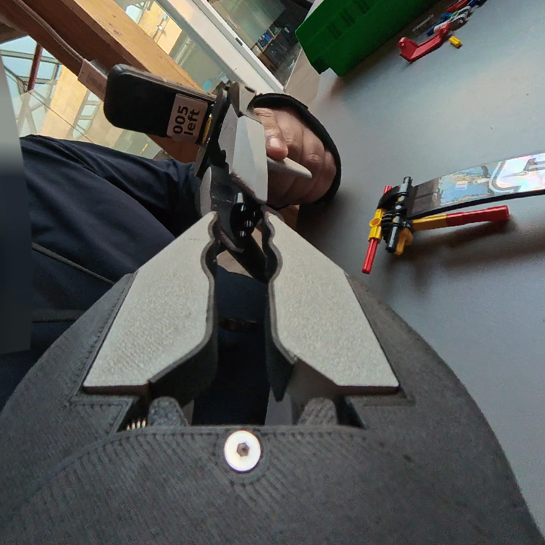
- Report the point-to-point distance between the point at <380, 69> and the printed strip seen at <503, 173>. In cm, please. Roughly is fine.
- 32 centimetres
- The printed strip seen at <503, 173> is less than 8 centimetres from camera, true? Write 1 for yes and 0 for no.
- 0
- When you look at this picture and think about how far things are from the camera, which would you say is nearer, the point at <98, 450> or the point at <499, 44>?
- The point at <98, 450>
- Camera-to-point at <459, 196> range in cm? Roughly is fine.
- 15 centimetres
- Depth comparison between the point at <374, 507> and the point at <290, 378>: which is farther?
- The point at <290, 378>
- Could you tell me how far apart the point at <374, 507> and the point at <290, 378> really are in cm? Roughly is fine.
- 3 centimetres
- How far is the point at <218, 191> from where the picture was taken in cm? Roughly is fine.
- 19 centimetres
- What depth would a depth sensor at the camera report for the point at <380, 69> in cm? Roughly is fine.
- 38 centimetres
